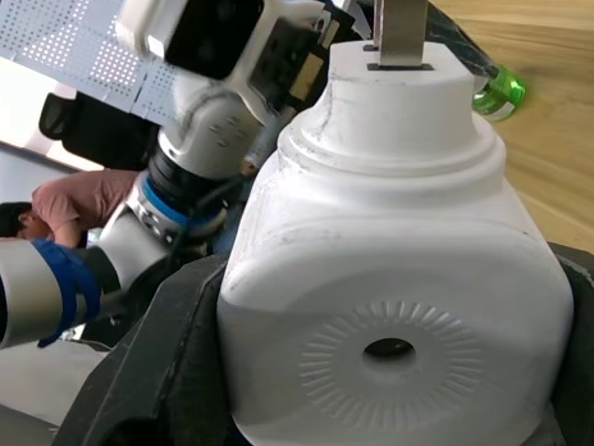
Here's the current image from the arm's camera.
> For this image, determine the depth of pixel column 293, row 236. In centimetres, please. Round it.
I'd estimate 7 cm.
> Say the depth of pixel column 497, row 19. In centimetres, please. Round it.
The depth is 49 cm.
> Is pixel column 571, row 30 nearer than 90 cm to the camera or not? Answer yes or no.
Yes.
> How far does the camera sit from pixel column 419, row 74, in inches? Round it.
Looks like 3 in.
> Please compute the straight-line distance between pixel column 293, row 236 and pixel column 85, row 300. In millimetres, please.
Just about 302 mm.
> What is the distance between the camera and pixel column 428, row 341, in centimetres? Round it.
The depth is 8 cm.
